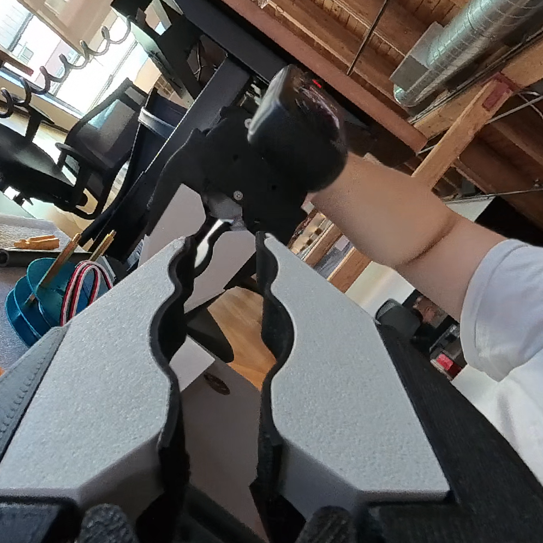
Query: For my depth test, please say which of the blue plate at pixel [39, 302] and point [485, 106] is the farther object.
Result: Point [485, 106], by depth.
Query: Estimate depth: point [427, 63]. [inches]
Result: About 158.2 inches.
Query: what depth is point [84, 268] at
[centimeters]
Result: Looks like 25.8 centimeters.
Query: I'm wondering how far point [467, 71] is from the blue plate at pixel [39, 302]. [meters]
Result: Close to 5.091 meters.
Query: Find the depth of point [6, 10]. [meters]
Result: Somewhere near 4.394 meters.
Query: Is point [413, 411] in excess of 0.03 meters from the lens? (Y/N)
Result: Y.
